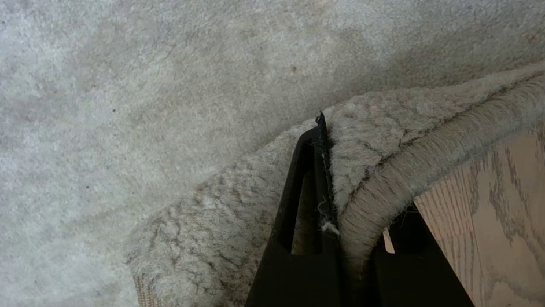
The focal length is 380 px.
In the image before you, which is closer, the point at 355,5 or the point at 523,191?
the point at 355,5

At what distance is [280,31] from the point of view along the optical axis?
27.3 centimetres

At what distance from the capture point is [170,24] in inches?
10.73

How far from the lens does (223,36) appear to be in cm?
27.6

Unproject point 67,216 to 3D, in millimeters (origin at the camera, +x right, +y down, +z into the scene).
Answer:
(-194, 60, 374)

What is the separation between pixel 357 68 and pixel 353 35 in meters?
0.027

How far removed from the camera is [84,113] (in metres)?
0.317

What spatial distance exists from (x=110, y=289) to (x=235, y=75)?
0.287 meters

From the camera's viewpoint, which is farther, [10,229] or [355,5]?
[10,229]

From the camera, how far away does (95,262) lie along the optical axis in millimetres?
405

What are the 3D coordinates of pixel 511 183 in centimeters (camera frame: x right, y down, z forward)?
(24.5, 3.1, 36.1)

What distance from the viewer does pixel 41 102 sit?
1.031 ft

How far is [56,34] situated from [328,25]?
193 millimetres

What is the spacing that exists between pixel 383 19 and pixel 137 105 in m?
0.202

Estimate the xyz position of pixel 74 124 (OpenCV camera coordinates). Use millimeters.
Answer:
(-161, -23, 324)

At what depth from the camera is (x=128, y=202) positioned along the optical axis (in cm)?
36.2

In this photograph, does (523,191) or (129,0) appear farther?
(523,191)

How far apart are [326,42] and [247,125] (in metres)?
0.093

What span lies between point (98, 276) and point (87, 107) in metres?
0.198

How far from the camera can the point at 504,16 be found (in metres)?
0.265

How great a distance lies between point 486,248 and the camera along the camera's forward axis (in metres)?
0.404
